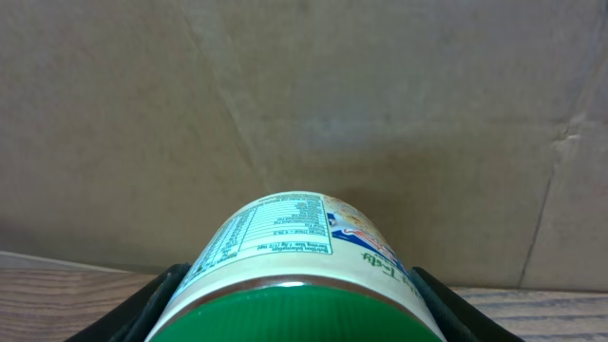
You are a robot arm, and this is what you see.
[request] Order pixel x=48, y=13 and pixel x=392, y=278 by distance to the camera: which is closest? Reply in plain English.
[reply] Pixel x=392, y=278 is in front.
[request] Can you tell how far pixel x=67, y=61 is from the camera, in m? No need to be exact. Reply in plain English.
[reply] It's about 0.16 meters away.
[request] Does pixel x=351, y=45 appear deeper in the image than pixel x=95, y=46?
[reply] Nope.
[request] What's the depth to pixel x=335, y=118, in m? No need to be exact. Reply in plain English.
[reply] Maybe 0.15 meters.
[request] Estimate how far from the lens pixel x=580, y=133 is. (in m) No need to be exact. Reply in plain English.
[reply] Close to 0.13 meters.
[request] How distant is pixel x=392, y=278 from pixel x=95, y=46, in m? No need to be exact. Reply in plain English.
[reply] I'd say 0.17 meters.
